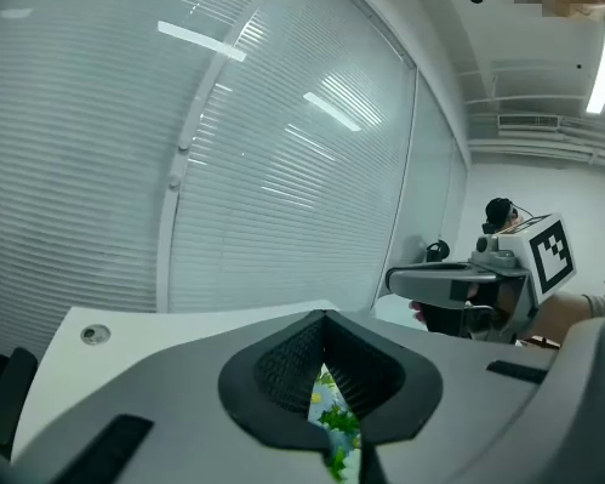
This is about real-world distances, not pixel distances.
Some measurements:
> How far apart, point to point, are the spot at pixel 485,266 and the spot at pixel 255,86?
710 mm
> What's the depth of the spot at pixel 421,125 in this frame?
1030 mm
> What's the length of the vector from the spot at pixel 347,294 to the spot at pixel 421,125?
1315 mm
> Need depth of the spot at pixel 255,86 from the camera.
464 mm
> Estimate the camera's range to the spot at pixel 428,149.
1161 mm
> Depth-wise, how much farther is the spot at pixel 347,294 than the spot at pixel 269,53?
527 mm
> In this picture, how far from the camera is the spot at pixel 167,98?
351 mm
